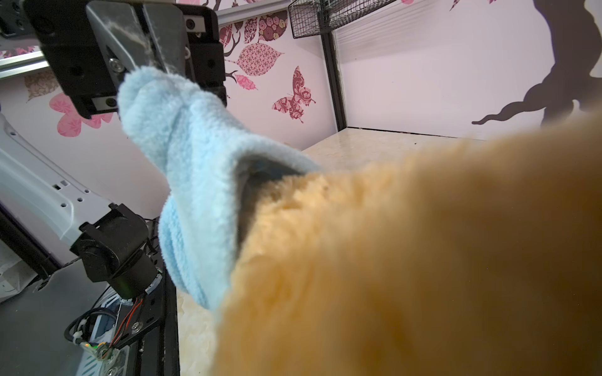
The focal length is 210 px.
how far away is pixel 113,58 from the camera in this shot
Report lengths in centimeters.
11.4
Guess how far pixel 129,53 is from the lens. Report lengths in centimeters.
9.9
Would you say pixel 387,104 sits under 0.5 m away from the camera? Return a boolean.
false
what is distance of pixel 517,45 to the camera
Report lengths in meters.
0.428
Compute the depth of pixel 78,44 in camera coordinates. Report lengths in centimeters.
11.8
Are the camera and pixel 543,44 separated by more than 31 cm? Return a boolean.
true
